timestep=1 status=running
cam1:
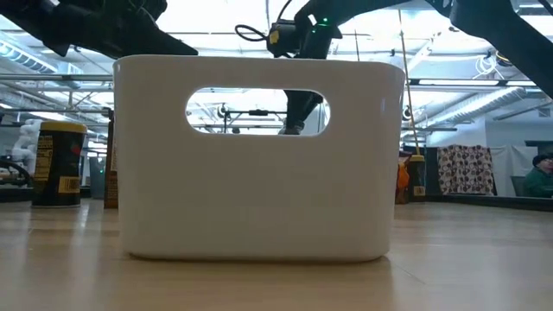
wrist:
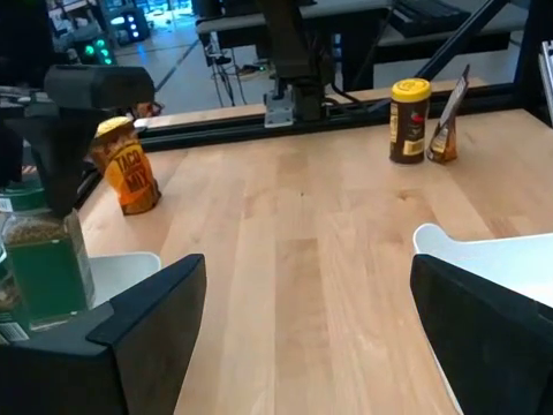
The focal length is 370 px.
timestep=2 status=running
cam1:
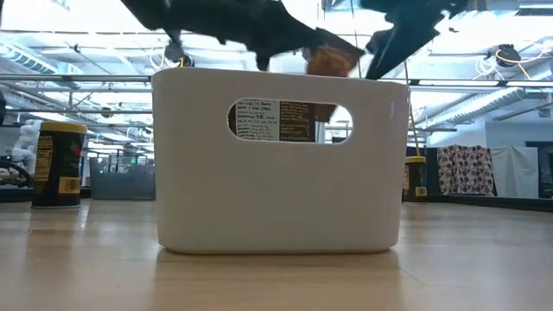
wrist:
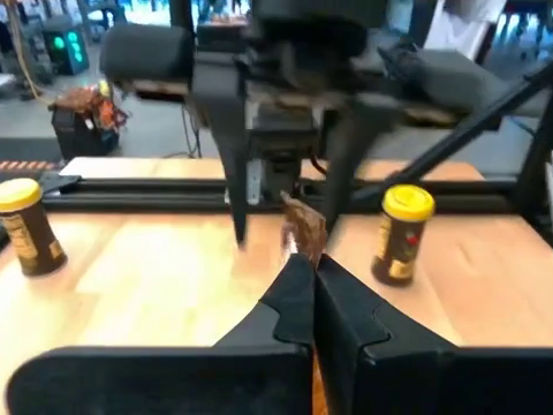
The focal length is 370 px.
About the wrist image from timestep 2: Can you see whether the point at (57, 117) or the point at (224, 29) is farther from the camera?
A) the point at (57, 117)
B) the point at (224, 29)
A) the point at (57, 117)

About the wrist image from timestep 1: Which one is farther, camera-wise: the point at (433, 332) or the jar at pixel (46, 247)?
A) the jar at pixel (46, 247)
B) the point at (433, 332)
A) the jar at pixel (46, 247)

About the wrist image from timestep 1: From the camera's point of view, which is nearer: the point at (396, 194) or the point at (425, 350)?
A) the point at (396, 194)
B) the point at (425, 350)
B) the point at (425, 350)

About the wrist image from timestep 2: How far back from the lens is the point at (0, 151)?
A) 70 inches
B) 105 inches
B) 105 inches

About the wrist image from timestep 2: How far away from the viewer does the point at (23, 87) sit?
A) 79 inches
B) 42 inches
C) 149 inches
C) 149 inches

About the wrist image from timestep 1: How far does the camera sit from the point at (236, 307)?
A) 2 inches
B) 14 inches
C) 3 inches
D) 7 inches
B) 14 inches

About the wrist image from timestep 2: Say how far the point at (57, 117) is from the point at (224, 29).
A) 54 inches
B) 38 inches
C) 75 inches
C) 75 inches

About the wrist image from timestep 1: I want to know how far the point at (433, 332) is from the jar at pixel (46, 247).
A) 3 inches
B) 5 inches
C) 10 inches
C) 10 inches

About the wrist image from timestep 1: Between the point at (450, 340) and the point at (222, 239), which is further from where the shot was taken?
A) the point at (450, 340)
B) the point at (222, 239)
B) the point at (222, 239)

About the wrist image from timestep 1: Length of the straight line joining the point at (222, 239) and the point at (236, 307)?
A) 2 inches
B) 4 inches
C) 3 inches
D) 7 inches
B) 4 inches

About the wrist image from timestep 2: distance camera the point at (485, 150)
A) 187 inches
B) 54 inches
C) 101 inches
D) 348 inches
C) 101 inches

